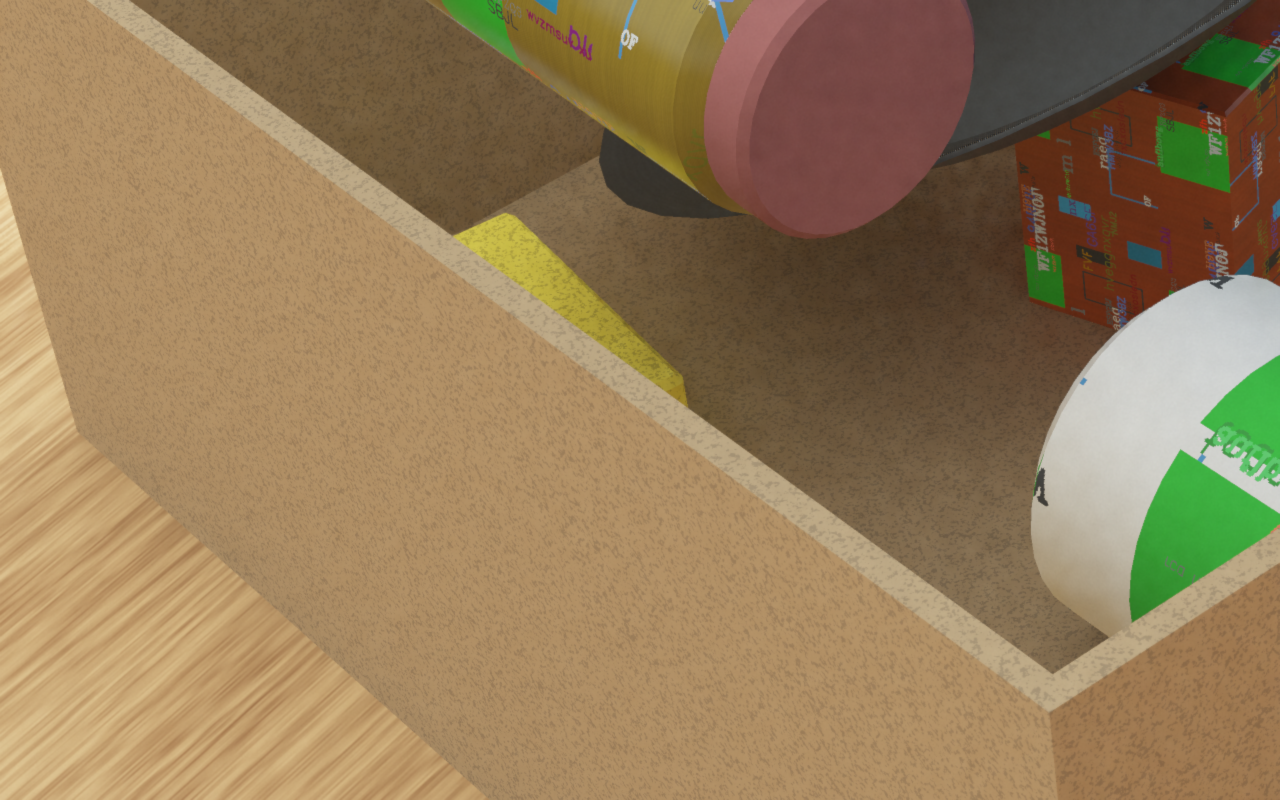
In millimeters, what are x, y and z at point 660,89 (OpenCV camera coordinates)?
(4, -66, 830)

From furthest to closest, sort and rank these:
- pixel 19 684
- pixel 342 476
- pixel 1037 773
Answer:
pixel 19 684, pixel 342 476, pixel 1037 773

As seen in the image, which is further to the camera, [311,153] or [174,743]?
[174,743]

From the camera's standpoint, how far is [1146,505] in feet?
2.741

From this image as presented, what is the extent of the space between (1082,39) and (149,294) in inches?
8.96

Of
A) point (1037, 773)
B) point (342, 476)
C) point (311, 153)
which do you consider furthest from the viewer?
point (342, 476)

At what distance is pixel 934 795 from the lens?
2.292 feet

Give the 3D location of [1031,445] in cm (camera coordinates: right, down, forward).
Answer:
(9.6, 1.1, 96.1)

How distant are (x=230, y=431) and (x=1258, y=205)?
0.254 metres

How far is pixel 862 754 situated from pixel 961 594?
0.211m

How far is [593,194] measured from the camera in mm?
1069

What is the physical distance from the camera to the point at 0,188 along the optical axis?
111.6 cm

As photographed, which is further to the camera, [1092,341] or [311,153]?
[1092,341]

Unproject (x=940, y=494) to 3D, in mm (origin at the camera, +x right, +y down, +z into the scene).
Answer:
(73, 23, 952)

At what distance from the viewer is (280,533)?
3.041ft

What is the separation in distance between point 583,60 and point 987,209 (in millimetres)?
216

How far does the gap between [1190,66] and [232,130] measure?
0.809 feet

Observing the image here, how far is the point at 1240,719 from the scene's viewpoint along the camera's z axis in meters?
0.682

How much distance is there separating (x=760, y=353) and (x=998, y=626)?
0.124 metres

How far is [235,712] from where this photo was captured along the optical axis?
0.930m

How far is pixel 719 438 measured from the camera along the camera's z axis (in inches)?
28.13

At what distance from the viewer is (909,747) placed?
698 millimetres
